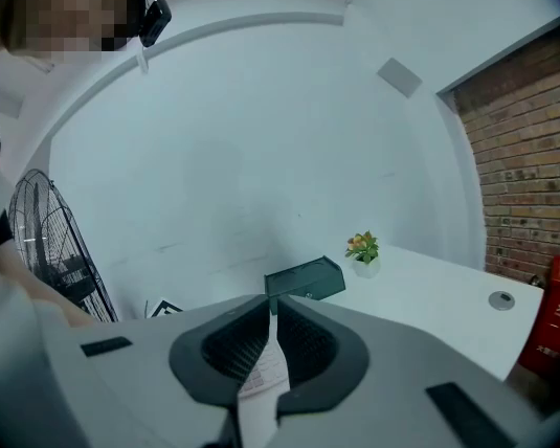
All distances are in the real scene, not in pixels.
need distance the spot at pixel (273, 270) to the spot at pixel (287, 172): approx. 394 millimetres
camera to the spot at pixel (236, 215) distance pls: approx. 595 millimetres
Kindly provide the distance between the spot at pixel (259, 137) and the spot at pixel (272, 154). approx. 92 millimetres
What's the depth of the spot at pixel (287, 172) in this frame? approx. 603 millimetres
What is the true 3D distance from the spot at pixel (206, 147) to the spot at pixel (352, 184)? approx. 627 millimetres
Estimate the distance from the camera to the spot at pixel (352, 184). approx. 628 millimetres
